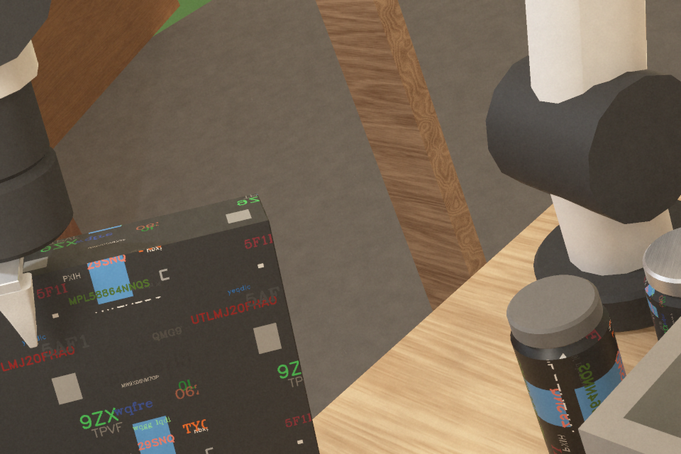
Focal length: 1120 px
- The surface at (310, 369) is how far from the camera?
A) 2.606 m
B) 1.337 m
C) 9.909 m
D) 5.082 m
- A
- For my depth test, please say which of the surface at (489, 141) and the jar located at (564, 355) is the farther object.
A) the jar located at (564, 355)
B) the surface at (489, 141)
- B
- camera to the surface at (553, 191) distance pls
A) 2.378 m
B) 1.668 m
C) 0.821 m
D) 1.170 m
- C
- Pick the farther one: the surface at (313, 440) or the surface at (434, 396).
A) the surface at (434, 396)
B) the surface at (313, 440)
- A
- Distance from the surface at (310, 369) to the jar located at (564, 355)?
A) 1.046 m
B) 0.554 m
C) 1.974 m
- C
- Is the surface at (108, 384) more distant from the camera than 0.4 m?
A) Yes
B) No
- A
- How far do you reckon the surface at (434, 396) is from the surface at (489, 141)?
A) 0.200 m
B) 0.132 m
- A
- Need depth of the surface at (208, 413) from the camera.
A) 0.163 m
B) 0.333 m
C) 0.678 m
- C
